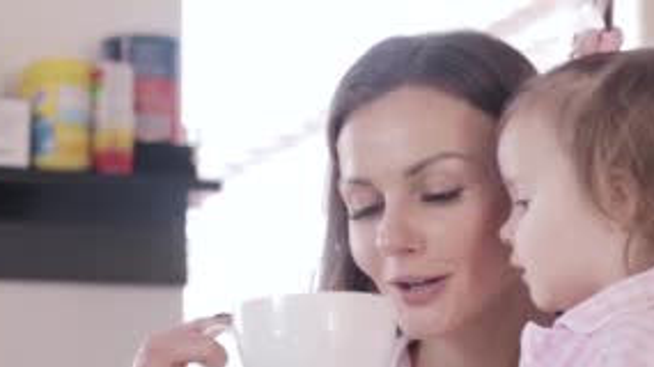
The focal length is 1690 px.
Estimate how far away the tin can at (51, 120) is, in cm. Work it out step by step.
Opposite edges: (58, 56), (55, 171)
Real size ≈ 17.2 cm
Apparent size = √((58 − 55)² + (171 − 56)²) = 115 px
Depth = focal length × real size / apparent size = 1690 × 17.2 / 115 = 252.8 cm
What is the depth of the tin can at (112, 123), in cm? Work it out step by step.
Opposite edges: (117, 61), (111, 173)
Real size ≈ 17.1 cm
Apparent size = √((117 − 111)² + (173 − 61)²) = 112 px
Depth = focal length × real size / apparent size = 1690 × 17.1 / 112 = 258.0 cm
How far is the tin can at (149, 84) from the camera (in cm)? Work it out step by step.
Opposite edges: (142, 32), (142, 141)
Real size ≈ 17.0 cm
Apparent size = 141 − 32 = 109 px
Depth = focal length × real size / apparent size = 1690 × 17.0 / 109 = 263.6 cm
